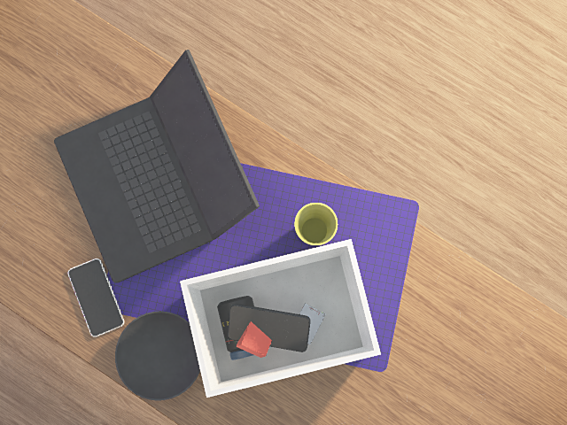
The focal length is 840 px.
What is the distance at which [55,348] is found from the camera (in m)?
2.316

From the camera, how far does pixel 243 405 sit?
5.298 ft

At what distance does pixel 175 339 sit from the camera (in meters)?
1.628

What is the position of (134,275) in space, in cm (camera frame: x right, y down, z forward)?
(-29.2, 12.4, 164.6)

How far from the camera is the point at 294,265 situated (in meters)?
1.595

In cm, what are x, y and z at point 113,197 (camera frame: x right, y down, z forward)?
(-33.5, -2.9, 165.8)

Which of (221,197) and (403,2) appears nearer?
(221,197)

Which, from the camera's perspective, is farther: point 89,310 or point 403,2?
point 403,2

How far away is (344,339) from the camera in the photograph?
1.627 meters

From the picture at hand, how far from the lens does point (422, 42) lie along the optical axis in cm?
242.5

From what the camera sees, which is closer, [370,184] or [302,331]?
[302,331]

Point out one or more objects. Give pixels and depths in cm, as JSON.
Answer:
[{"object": "cup", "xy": [315, 223], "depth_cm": 165.6}, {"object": "phone", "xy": [96, 297], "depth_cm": 163.6}]

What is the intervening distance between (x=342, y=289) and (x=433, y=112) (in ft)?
3.047

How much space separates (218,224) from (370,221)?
301 millimetres

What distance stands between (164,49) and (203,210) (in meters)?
0.935

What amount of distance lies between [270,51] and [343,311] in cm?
103.8

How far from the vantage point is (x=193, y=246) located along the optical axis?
164.4 cm

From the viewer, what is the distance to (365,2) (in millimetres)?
2442
